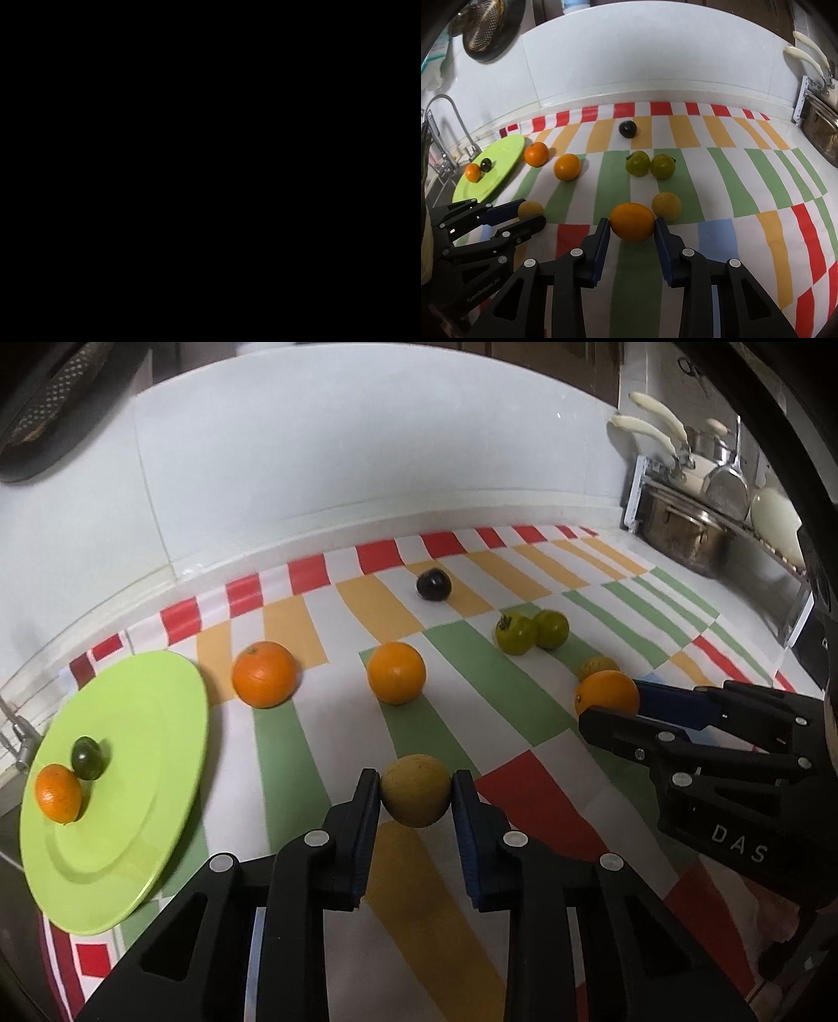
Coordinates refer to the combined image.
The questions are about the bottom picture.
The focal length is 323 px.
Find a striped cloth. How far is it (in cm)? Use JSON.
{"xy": [294, 750], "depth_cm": 16.1}
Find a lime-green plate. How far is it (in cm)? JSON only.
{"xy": [147, 761], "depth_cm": 14.5}
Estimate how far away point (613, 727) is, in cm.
12.1
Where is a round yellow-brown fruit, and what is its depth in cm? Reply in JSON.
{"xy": [414, 802], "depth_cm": 10.8}
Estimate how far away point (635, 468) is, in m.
0.367
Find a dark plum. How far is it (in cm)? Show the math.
Position in the image: (434, 585)
Edges: (416, 584), (452, 584)
Apparent size = 452 - 416 = 36 px
Real size ~ 2.9 cm
Depth = focal length * real size / apparent size = 323 * 2.9 / 36 = 26.0 cm
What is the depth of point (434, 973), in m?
0.089
